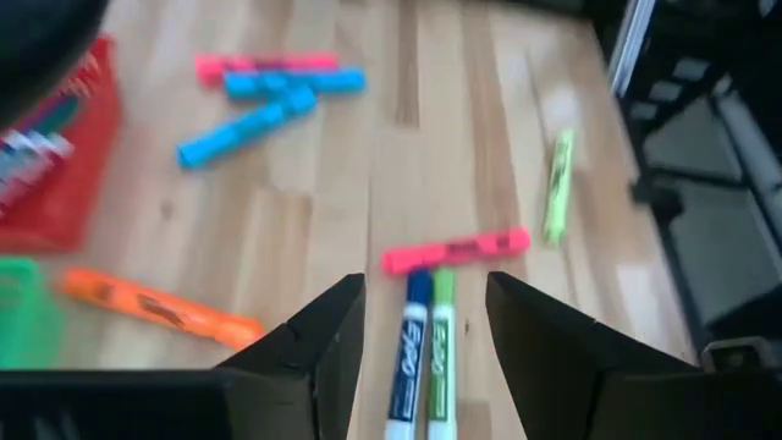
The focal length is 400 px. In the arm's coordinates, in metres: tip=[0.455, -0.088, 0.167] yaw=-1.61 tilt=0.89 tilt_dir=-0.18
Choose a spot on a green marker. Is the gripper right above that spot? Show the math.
Green marker: pixel (555, 226)
Going straight down, the gripper lands at: (365, 385)
Offset right in the image: about 0.153 m
Offset up in the image: about 0.125 m
Image right, in the arm's axes = (cos(yaw), sin(yaw)) = (cos(-1.61), sin(-1.61)) = (-0.039, -0.999)
Image up, in the arm's axes = (-sin(yaw), cos(yaw)) = (0.999, -0.039)
Move = offset right * image right + offset up * image up = 0.153 * (-0.039, -0.999) + 0.125 * (0.999, -0.039) = (0.119, -0.158) m
Target = tip + move = (0.455, -0.088) + (0.119, -0.158) = (0.574, -0.246) m
Distance to move = sqrt(0.119^2 + (-0.158)^2) = 0.198 m
Lined up (within 0.02 m)? 0.198 >= 0.02, so no
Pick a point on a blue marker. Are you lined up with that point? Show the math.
Blue marker: pixel (406, 366)
Going straight down, the gripper lands at: (365, 385)
Offset right in the image: about 0.025 m
Offset up in the image: about 0.010 m
Image right, in the arm's axes = (cos(yaw), sin(yaw)) = (cos(-1.61), sin(-1.61)) = (-0.039, -0.999)
Image up, in the arm's axes = (-sin(yaw), cos(yaw)) = (0.999, -0.039)
Move = offset right * image right + offset up * image up = 0.025 * (-0.039, -0.999) + 0.010 * (0.999, -0.039) = (0.009, -0.025) m
Target = tip + move = (0.455, -0.088) + (0.009, -0.025) = (0.464, -0.113) m
Distance to move = sqrt(0.009^2 + (-0.025)^2) = 0.027 m
Lined up (within 0.02 m)? 0.027 >= 0.02, so no
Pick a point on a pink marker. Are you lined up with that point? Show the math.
Pink marker: pixel (506, 243)
Going straight down, the gripper lands at: (365, 385)
Offset right in the image: about 0.105 m
Offset up in the image: about 0.103 m
Image right, in the arm's axes = (cos(yaw), sin(yaw)) = (cos(-1.61), sin(-1.61)) = (-0.039, -0.999)
Image up, in the arm's axes = (-sin(yaw), cos(yaw)) = (0.999, -0.039)
Move = offset right * image right + offset up * image up = 0.105 * (-0.039, -0.999) + 0.103 * (0.999, -0.039) = (0.099, -0.109) m
Target = tip + move = (0.455, -0.088) + (0.099, -0.109) = (0.554, -0.197) m
Distance to move = sqrt(0.099^2 + (-0.109)^2) = 0.147 m
Lined up (within 0.02 m)? 0.147 >= 0.02, so no
